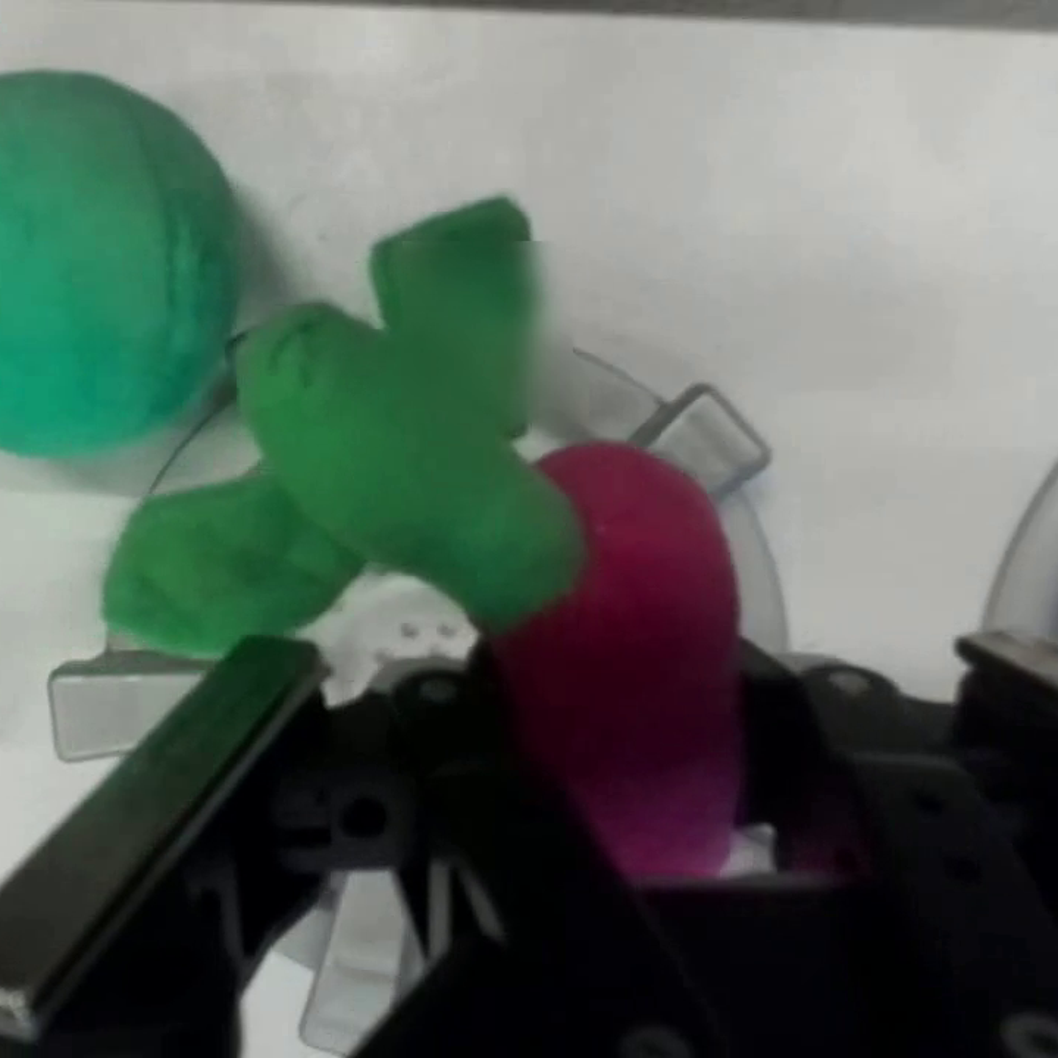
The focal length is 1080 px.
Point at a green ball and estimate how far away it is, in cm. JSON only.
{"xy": [52, 232], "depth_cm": 18.5}
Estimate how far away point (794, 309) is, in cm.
22.1
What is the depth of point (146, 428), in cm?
20.7
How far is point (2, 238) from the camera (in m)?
0.185
